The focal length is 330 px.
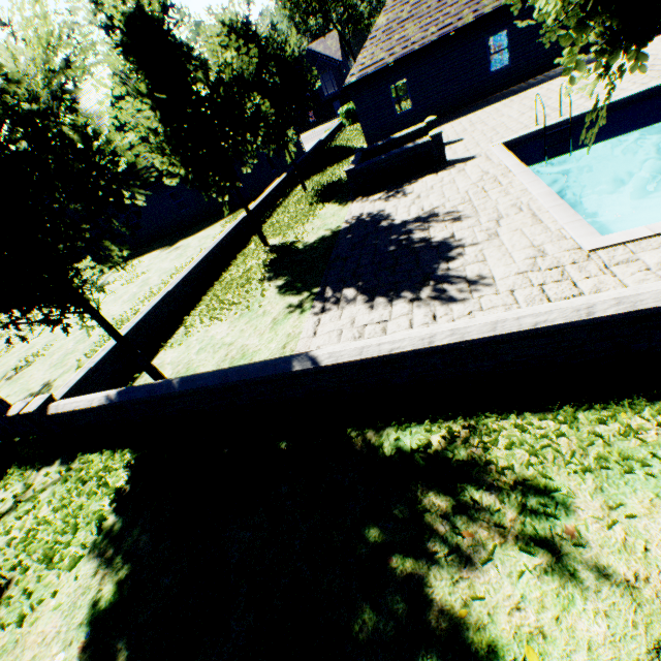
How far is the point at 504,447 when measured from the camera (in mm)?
3340

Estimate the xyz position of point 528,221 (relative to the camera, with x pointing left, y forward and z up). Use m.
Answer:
(-3.92, 6.54, 2.16)

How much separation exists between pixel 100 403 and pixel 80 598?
300cm

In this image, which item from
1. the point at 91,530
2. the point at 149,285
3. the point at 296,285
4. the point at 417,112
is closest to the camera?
the point at 91,530

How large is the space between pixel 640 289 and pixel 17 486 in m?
10.2

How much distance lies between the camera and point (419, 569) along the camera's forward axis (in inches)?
113

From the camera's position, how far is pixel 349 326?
6.16 metres

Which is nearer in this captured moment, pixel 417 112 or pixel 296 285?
pixel 296 285

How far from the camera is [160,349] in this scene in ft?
28.7

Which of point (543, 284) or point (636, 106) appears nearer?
point (543, 284)

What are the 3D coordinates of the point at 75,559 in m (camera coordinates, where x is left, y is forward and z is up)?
(3.36, 4.36, -3.02)

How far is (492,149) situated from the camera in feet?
35.4

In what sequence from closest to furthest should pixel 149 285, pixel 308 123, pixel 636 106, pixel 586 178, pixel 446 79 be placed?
pixel 636 106 < pixel 586 178 < pixel 149 285 < pixel 446 79 < pixel 308 123

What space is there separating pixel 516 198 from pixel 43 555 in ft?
35.1

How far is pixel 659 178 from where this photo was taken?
9.93m

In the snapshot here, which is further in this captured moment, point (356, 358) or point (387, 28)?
point (387, 28)

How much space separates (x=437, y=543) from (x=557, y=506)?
1069 millimetres

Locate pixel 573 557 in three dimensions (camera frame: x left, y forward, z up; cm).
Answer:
(-187, 254, -174)

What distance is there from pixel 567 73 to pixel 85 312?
7646mm

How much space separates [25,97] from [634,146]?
1516 centimetres

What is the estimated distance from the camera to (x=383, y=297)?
21.2 ft

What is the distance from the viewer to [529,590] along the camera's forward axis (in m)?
2.50

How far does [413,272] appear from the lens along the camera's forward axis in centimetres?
678
